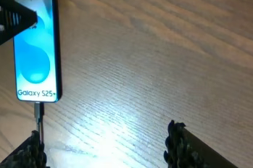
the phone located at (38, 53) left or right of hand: left
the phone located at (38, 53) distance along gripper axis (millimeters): 249
